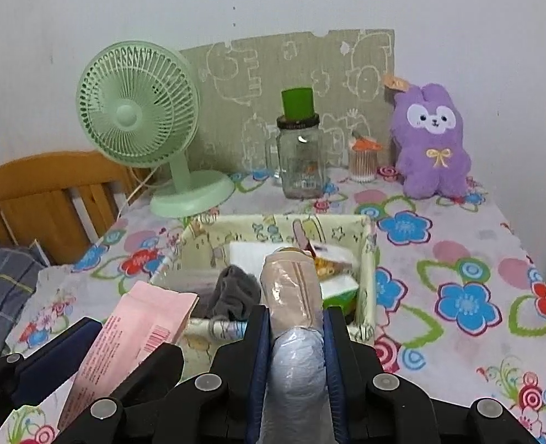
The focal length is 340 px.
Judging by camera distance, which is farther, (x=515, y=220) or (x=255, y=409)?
(x=515, y=220)

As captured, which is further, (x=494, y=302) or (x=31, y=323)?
(x=31, y=323)

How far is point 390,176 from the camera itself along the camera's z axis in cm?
62.9

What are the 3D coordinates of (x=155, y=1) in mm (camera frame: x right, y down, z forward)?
(-252, -458, 569)

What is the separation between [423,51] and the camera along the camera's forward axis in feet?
1.790

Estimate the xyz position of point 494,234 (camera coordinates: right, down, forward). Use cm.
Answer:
(32.8, 1.7, 42.7)

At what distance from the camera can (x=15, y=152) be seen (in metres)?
0.814

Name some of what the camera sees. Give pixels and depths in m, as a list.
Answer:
- wrapped roll (295, 349): 0.102 m

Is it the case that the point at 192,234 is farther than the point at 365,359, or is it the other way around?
the point at 192,234

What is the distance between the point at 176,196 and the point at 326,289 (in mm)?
435

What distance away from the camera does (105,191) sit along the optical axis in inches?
31.73

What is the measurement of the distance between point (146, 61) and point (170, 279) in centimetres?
32.3

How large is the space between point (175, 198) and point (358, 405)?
0.604 meters

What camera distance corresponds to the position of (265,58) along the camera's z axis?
2.011ft

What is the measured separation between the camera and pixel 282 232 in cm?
36.1

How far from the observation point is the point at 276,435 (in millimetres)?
99

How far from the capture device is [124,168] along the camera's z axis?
2.423ft

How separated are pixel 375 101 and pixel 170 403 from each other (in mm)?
657
